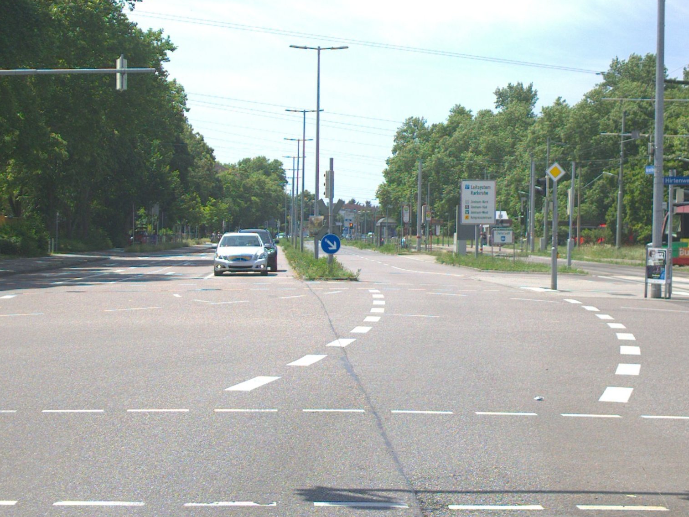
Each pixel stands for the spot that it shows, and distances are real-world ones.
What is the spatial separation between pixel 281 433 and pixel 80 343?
30.4ft

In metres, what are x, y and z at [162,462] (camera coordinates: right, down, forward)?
(-1.16, 1.30, 9.97)

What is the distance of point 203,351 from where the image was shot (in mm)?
18887

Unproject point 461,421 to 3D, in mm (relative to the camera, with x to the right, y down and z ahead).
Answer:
(925, 1280, 12405)

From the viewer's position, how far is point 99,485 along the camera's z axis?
9.07 metres

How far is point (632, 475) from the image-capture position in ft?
32.6

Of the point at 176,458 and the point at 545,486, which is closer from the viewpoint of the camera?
the point at 545,486

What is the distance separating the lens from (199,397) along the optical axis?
1373cm

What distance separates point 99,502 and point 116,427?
3183 millimetres

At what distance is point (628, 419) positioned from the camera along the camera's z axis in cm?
1289

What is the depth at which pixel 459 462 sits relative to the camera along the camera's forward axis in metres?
10.2

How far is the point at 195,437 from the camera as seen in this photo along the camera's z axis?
11232 mm

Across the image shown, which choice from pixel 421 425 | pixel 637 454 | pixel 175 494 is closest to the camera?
pixel 175 494

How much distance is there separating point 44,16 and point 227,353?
107 ft

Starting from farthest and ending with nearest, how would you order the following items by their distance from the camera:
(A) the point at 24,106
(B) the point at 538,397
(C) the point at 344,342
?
(A) the point at 24,106
(C) the point at 344,342
(B) the point at 538,397

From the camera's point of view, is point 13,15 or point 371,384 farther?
point 13,15

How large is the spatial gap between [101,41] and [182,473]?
7121 centimetres

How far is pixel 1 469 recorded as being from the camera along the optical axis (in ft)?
31.5

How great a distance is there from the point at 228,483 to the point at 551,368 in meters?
8.97

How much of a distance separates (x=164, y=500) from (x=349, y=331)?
48.1 feet

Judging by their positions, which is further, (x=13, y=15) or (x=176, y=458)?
(x=13, y=15)

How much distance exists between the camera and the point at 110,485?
908 centimetres

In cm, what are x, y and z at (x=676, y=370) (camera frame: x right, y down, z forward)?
(379, 127, 1794)
